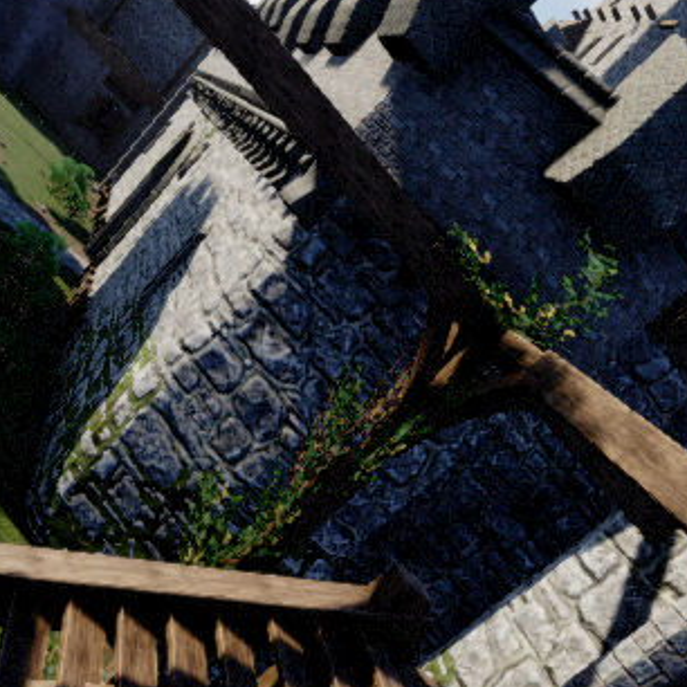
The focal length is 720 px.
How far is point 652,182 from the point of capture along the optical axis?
967 centimetres

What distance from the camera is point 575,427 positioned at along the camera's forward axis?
17.2ft

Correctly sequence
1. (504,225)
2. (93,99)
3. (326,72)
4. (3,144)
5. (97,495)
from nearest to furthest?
(504,225), (97,495), (326,72), (3,144), (93,99)

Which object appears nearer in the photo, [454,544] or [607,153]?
[607,153]

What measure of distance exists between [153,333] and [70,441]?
8.52 feet

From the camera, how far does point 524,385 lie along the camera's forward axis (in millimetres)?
5988

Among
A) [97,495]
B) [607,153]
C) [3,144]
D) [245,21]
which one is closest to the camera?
[245,21]

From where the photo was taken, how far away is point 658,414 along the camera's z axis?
1295 centimetres

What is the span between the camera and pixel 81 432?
1296cm

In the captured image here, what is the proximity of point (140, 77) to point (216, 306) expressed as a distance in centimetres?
3985

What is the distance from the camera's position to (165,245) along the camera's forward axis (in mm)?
18740

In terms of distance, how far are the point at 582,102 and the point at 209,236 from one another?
8025 millimetres

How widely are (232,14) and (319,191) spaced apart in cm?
606

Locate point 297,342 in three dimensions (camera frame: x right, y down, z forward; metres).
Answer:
(-0.74, 0.04, 11.39)

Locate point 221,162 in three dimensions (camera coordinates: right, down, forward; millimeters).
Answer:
(-3363, -4661, 20410)

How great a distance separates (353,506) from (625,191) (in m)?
5.78

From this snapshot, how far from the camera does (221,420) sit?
1149 cm

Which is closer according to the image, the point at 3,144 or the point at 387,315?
the point at 387,315

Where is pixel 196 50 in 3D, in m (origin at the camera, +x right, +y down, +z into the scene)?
(-10.47, -19.69, 54.19)

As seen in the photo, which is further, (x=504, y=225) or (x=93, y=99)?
(x=93, y=99)

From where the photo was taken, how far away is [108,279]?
21.9 metres

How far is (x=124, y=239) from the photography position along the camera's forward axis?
24.6 m

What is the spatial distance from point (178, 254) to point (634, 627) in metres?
11.9
